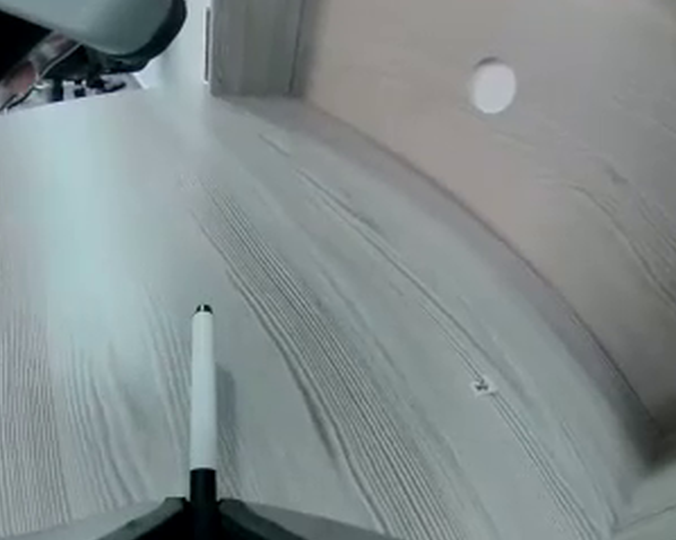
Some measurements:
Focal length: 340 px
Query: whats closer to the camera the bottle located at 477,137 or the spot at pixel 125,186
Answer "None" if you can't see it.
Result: None
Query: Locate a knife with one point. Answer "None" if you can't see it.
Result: None
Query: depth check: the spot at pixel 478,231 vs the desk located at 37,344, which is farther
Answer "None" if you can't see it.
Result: spot at pixel 478,231
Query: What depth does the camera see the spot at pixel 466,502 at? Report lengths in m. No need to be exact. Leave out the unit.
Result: 0.14
